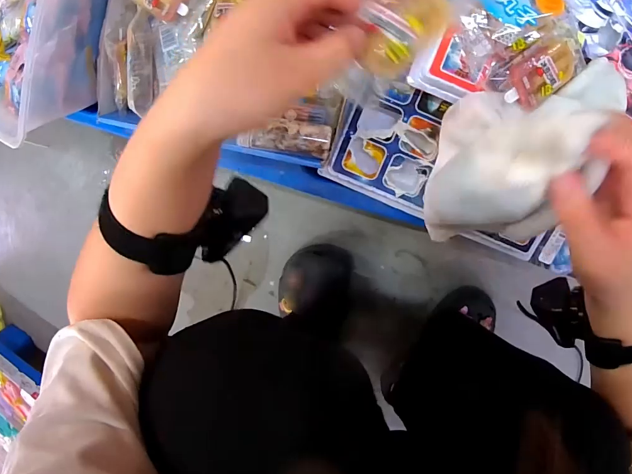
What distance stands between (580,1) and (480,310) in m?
0.420

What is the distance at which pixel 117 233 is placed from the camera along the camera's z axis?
215mm

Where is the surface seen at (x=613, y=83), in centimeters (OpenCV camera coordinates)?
(25.7, -13.2, 24.5)

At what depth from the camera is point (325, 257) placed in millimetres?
518

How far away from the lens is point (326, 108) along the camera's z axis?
33.0 centimetres

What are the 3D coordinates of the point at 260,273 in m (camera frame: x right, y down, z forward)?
(-0.090, 0.059, 0.618)

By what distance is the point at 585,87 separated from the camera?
0.255m

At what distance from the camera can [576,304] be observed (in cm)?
24.1

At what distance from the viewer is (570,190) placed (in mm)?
156

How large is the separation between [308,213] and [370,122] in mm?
227

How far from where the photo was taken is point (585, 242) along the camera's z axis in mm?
160

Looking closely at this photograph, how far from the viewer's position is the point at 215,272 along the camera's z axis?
66.2 centimetres

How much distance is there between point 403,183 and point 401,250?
20.7 cm

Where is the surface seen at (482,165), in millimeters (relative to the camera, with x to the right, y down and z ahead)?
(97, -41, 208)

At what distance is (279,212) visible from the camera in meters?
0.572
